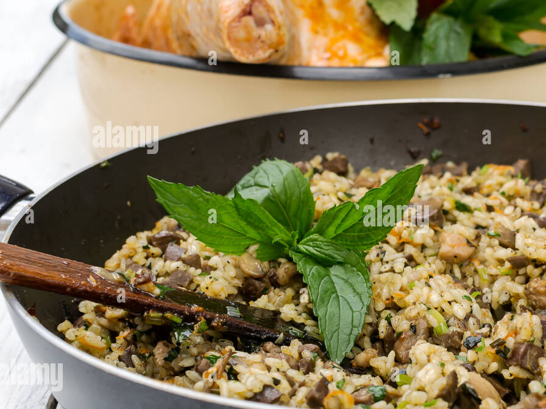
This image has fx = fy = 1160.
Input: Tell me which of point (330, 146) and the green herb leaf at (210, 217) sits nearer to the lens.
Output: The green herb leaf at (210, 217)
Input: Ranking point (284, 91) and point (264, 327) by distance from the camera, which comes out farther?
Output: Point (284, 91)
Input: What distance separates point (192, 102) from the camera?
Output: Around 511mm
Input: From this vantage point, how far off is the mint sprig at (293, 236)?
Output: Around 397mm
